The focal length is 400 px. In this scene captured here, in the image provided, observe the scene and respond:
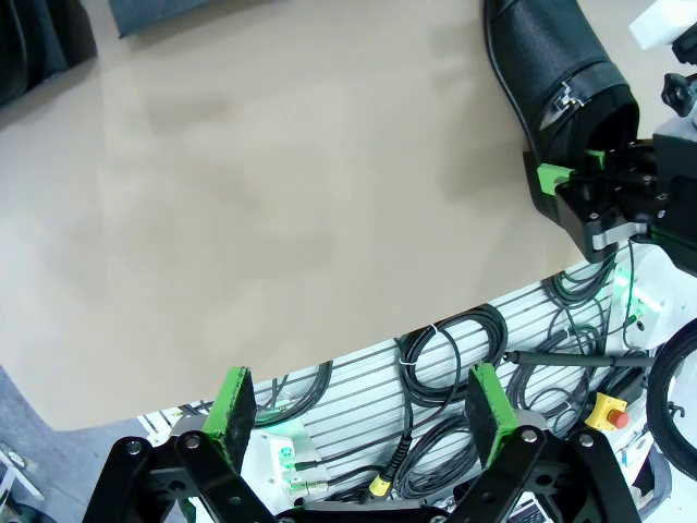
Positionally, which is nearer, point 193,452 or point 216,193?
point 193,452

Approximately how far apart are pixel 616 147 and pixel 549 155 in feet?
0.196

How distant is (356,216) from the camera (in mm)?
309

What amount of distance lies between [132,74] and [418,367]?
517 millimetres

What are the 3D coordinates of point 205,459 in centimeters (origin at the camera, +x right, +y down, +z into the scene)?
(-3.6, 4.9, 8.6)

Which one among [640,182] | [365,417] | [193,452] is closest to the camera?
[193,452]

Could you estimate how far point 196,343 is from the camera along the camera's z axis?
1.055ft

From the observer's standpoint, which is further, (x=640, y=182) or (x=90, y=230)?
(x=90, y=230)

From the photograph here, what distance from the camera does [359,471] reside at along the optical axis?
618mm

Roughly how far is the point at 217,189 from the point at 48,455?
200.1 cm

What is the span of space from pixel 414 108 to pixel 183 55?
0.583 ft

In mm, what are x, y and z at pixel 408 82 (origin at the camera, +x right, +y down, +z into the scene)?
(47, -138, 277)

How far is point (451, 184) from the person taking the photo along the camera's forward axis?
31.6 cm

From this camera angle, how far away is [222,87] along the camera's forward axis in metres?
0.251

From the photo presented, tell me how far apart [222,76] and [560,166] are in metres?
0.255

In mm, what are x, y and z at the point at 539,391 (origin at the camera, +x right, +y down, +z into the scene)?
(367, 246, 665)

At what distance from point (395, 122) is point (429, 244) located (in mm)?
108

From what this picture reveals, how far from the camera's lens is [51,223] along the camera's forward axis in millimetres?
255

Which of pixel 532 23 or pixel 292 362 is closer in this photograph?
pixel 532 23

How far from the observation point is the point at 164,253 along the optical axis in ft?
0.941

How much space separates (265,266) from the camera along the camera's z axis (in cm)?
30.9

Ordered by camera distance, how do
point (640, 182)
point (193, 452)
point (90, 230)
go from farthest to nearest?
point (90, 230) > point (640, 182) > point (193, 452)

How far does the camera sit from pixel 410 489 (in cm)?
63.9
